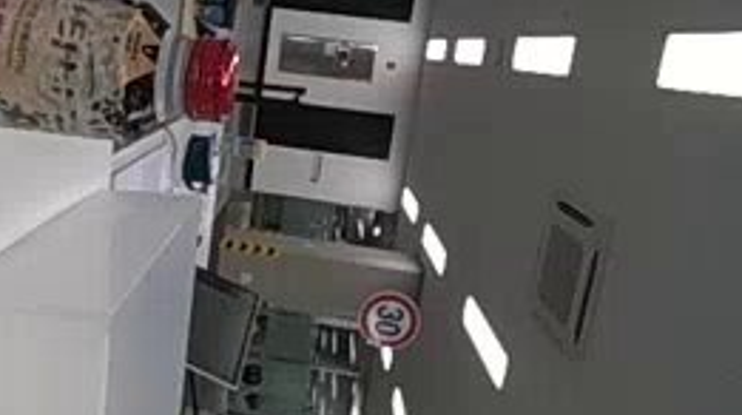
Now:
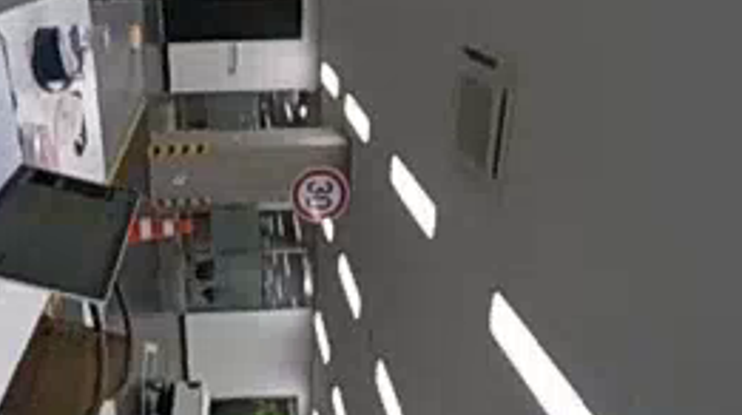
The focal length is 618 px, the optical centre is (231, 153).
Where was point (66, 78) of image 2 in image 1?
[207, 181]
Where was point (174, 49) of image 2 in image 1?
[262, 150]
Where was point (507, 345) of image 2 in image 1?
out of view
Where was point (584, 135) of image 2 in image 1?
[679, 313]
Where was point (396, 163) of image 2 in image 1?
[470, 303]
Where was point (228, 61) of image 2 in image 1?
[312, 170]
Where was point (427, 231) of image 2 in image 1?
[497, 383]
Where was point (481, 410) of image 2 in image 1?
out of view
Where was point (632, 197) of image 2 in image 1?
[730, 390]
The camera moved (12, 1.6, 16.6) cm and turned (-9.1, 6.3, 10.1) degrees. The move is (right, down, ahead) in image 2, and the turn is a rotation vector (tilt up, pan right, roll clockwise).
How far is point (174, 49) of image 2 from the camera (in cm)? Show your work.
In image 1: (262, 150)
Lens distortion: small
Corrected for the turn = (262, 150) rotated by (9.1, -6.3, -10.1) degrees = (184, 52)
Shift in x = 184 - 174 = 10 px
Pixels from centre = 184 - 231 = -47 px
Depth = (focal length * move right - pixels from centre * move ahead) / shift = (618 * 12 - (-47) * 16.6) / 10 = (7416 - (-780.2)) / 10 = 8196.2 / 10 = 819.6 cm
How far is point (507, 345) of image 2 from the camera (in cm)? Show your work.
In image 1: out of view, so can't triangulate
Depth by eye ~ 345.6 cm
